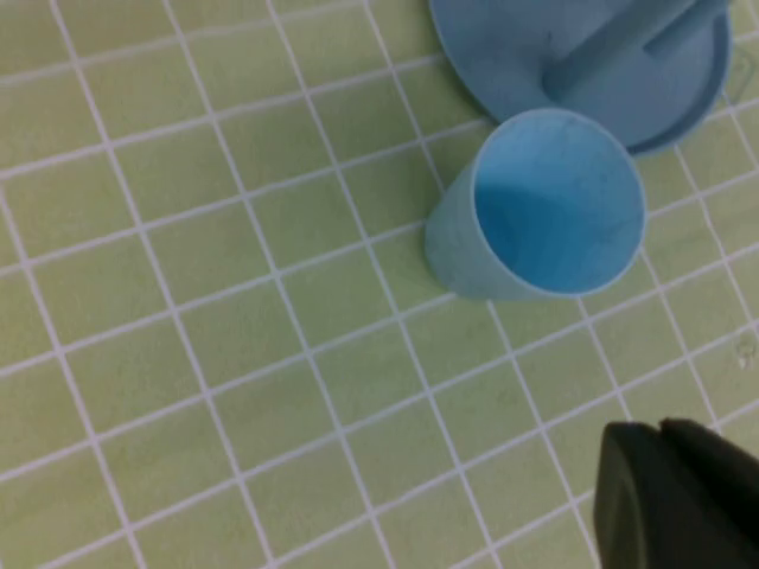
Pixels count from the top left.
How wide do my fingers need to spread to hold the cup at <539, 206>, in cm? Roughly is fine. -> 9 cm
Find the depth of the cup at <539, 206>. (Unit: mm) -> 355 mm
